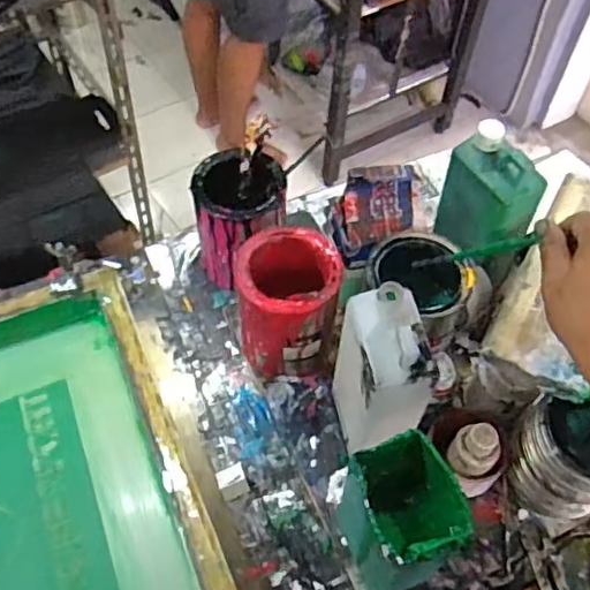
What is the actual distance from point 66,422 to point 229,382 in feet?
0.617

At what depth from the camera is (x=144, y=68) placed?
2.530 m

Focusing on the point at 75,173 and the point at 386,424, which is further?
the point at 75,173

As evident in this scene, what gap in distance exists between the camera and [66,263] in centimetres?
79.4

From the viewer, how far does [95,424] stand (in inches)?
28.16

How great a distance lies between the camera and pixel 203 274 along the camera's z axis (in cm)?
85.7

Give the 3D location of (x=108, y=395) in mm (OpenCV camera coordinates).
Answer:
(-212, 115, 738)

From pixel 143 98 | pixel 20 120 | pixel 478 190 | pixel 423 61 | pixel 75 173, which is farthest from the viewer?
pixel 143 98

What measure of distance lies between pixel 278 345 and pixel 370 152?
1.616m

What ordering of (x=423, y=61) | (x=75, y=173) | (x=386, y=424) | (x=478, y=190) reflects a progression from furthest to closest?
(x=423, y=61), (x=75, y=173), (x=478, y=190), (x=386, y=424)

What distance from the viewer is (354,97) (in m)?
2.056

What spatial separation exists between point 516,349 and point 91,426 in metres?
0.452

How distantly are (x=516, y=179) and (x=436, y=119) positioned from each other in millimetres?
1651

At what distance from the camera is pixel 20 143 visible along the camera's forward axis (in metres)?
1.641

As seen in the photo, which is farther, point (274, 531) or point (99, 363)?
point (99, 363)

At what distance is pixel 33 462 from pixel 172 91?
2091mm

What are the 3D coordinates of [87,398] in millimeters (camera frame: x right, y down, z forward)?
(-237, 117, 736)

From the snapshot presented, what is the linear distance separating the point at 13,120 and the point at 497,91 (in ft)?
5.205

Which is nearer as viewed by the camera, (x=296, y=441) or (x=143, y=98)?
(x=296, y=441)

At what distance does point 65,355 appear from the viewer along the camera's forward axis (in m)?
0.762

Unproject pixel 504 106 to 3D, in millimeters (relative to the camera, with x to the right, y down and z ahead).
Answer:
(736, -663, 2315)

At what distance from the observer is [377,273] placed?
66.8cm

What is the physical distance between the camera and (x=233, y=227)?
743mm
